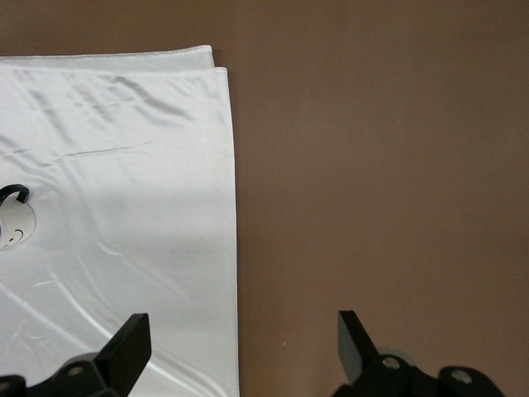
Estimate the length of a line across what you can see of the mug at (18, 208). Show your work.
Actual size ~ 10.3 cm
Edge pixels: (18, 184), (18, 241)
Size in the image = 241 - 184 = 57 px
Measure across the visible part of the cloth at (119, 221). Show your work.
Actual size ~ 37.2 cm
Edge pixels: (38, 222), (235, 221)
Size in the image = sqrt((235 - 38)**2 + (222 - 221)**2) = 197 px
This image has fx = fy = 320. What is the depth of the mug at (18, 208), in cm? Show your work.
Distance from the camera = focal length * actual size / size in the image = 320 * 10.3 / 57 = 57.8 cm
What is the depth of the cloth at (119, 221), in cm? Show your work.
Distance from the camera = focal length * actual size / size in the image = 320 * 37.2 / 197 = 60.4 cm
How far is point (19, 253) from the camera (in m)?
0.603
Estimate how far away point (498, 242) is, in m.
0.622
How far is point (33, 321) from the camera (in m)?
0.619
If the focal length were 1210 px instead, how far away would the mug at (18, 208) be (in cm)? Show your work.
Distance from the camera = focal length * actual size / size in the image = 1210 * 10.3 / 57 = 218.6 cm
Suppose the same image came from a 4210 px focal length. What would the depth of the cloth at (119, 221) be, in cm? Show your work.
Distance from the camera = focal length * actual size / size in the image = 4210 * 37.2 / 197 = 795.0 cm
